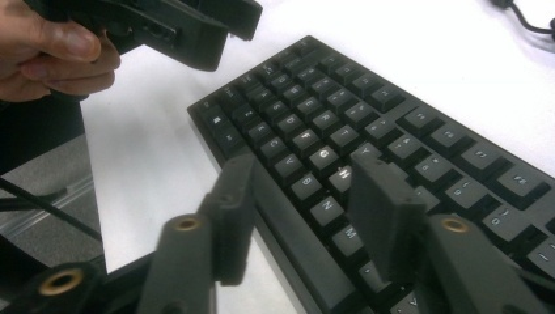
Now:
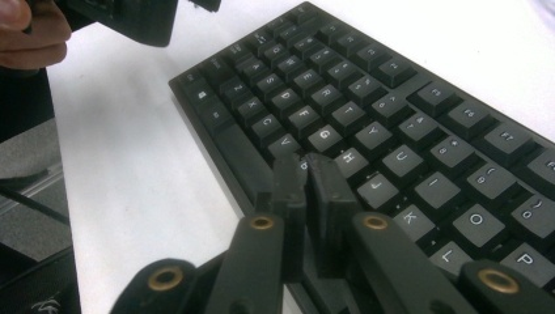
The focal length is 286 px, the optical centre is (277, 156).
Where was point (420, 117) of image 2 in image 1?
[407, 138]
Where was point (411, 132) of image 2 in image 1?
[399, 152]
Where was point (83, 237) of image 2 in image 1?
[113, 246]
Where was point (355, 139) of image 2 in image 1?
[350, 158]
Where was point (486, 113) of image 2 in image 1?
[464, 134]
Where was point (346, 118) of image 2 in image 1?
[342, 139]
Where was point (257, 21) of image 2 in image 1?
[265, 54]
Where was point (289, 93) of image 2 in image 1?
[293, 118]
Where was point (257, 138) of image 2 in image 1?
[265, 157]
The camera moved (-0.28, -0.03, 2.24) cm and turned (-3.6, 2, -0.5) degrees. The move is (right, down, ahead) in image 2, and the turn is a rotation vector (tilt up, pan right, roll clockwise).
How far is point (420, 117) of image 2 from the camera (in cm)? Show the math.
Same point in image 1: (407, 138)
Lens distortion: small
With the camera's turn undone = (407, 138) rotated by (3.6, -2, 0.5) degrees = (396, 121)
Shift in x = 396 − 420 = -24 px
Pixels from centre = 396 − 277 = 119 px
Depth = (focal length × move right − pixels from centre × move ahead) / shift = (286 × (-0.28) − 119 × 2.24) / (-24) = (-80.08 − 266.56) / (-24) = -346.64 / (-24) = 14.4 cm
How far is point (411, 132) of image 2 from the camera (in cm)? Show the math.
Same point in image 1: (399, 152)
Lens distortion: small
With the camera's turn undone = (399, 152) rotated by (3.6, -2, 0.5) degrees = (388, 135)
Shift in x = 388 − 411 = -23 px
Pixels from centre = 388 − 277 = 111 px
Depth = (focal length × move right − pixels from centre × move ahead) / shift = (286 × (-0.28) − 111 × 2.24) / (-23) = (-80.08 − 248.64) / (-23) = -328.72 / (-23) = 14.3 cm
